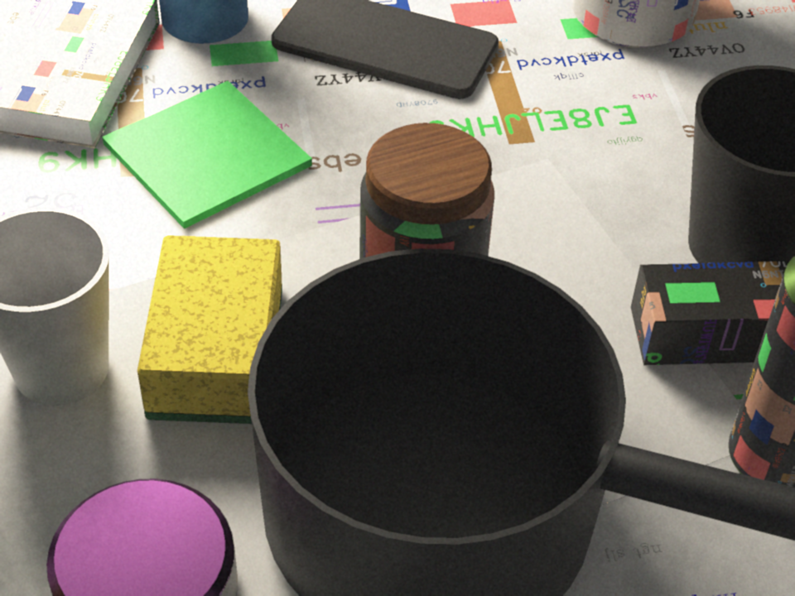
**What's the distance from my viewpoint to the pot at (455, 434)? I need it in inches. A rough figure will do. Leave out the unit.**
29

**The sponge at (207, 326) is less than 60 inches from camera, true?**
Yes.

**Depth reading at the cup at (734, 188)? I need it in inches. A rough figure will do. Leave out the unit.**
30

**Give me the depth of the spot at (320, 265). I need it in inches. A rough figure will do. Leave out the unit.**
32

